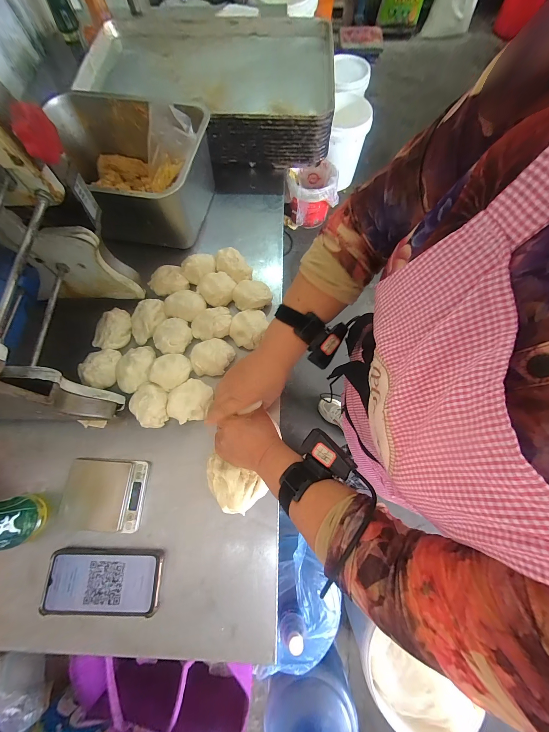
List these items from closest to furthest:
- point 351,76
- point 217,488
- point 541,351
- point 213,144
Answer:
point 541,351 → point 217,488 → point 213,144 → point 351,76

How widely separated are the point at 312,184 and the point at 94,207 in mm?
1546

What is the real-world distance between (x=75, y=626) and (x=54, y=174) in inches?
23.47

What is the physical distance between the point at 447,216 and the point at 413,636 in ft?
1.056

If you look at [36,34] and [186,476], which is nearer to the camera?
[186,476]

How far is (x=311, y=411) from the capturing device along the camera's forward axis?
4.132 feet

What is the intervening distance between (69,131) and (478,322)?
84.9 cm

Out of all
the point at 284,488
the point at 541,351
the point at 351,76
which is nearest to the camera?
the point at 541,351

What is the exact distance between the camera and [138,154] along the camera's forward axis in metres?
0.639

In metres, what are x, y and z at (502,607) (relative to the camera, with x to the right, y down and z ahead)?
(0.136, 0.145, 0.159)

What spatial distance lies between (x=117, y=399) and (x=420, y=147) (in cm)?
51.2

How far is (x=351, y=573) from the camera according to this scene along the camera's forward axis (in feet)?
0.835

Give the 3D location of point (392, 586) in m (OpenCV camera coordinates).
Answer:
(0.100, 0.188, 0.227)

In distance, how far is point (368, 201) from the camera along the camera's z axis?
0.939ft

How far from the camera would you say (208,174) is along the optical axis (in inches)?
22.86

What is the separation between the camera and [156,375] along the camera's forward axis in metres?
0.461

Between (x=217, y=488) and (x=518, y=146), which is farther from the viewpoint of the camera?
(x=217, y=488)

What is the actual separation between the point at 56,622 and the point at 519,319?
64.3 cm

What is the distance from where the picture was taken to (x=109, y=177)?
0.624 meters

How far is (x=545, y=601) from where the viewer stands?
14.7cm

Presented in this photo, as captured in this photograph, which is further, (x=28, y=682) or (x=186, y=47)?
(x=186, y=47)

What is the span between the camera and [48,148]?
268mm

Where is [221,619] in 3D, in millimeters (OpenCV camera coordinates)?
(-78, 369, 388)
